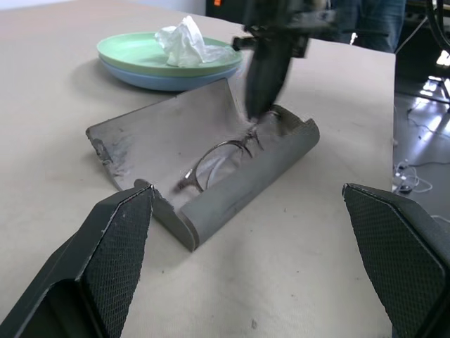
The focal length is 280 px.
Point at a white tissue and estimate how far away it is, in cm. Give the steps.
Position in the image: (181, 42)
Edge pixels: (183, 20), (203, 62)
Apparent size = sqrt((203 - 183)^2 + (62 - 20)^2) = 47 px
True size ≈ 5.7 cm
Distance from the camera = focal length * true size / apparent size = 280 * 5.7 / 47 = 34.0 cm
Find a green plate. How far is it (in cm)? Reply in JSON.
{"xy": [135, 52], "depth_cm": 39.6}
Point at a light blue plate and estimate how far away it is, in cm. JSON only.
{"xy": [166, 84], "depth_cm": 31.3}
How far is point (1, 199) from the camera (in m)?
0.19
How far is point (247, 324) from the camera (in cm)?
13.4
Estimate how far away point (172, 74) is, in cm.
30.5
